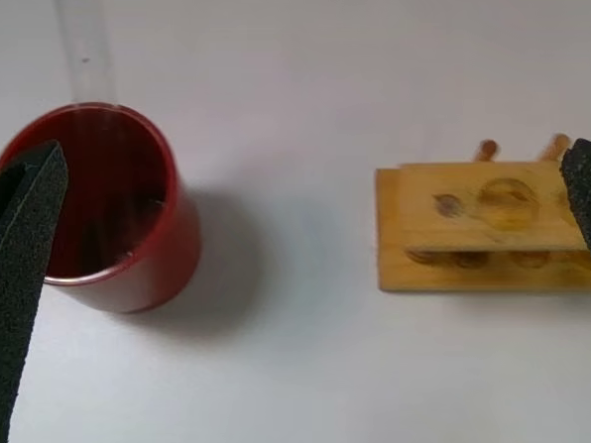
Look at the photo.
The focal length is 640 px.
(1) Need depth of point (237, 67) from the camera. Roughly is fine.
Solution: 38 centimeters
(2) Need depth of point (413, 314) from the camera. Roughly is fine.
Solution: 33 centimeters
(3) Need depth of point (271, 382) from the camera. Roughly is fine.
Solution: 32 centimeters
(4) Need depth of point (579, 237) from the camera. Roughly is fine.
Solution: 25 centimeters
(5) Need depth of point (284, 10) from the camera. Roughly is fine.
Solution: 39 centimeters
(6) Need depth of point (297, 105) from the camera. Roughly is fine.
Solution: 37 centimeters
